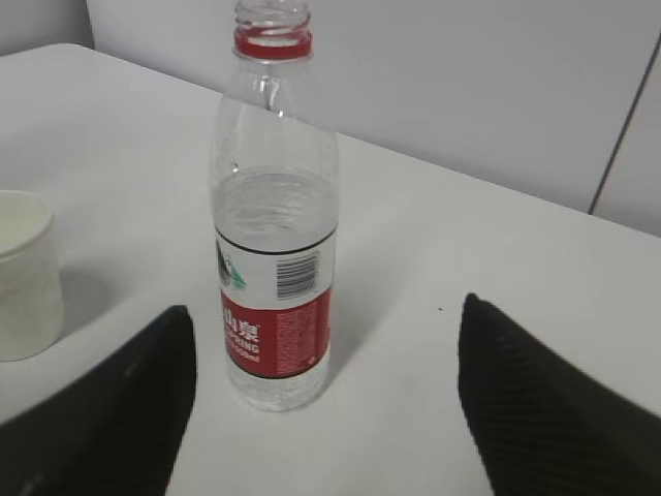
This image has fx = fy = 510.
What's the as-the-crow-flies distance from the bottle @ column 273, row 237 to the spot at column 265, row 129, in centimetres? Spell it out. Five centimetres
How far does the bottle @ column 273, row 237 lie from the point of view of this shot, in centimetres? Spell it out. Twenty-two centimetres
In this picture, how far from the camera is the spot at column 294, row 178, in centimetres? Spell it out. Twenty-two centimetres
Which of the spot at column 285, row 310 and the spot at column 287, row 71 is at the greater distance from the camera? The spot at column 285, row 310
Out of the spot at column 265, row 129 and the spot at column 559, row 338, which is closer in? The spot at column 265, row 129
